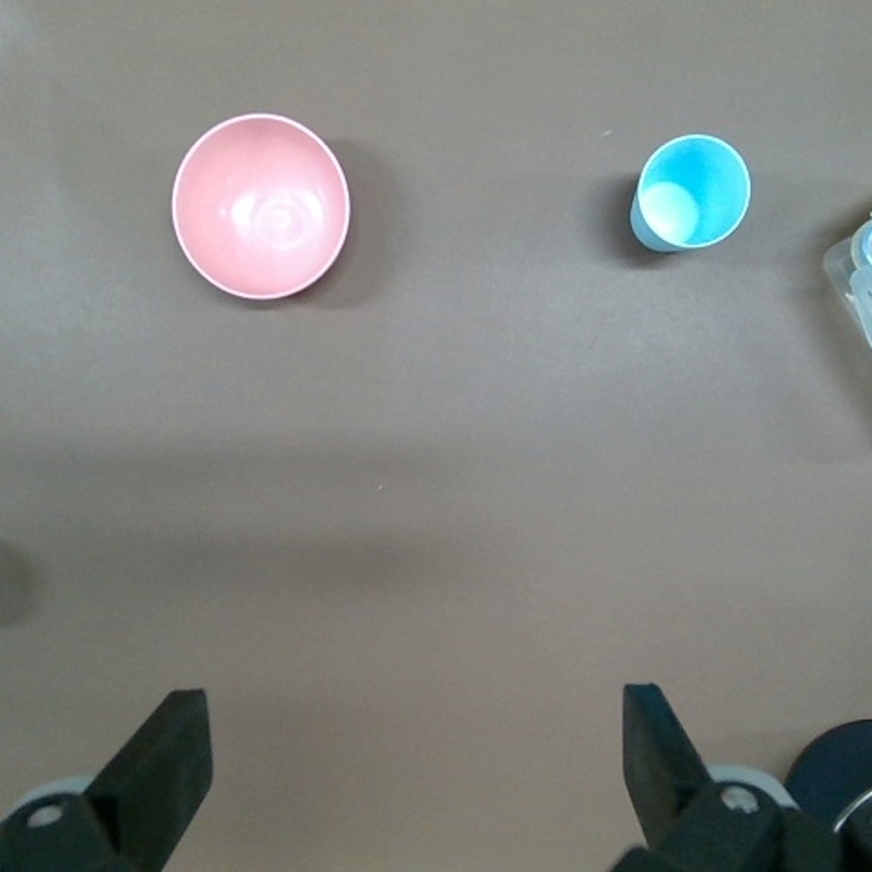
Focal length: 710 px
1. For my lab report, what is the width of the pink bowl? No need to be exact.
13 centimetres
2. Camera distance of the pink bowl? No need to be exact.
55 centimetres
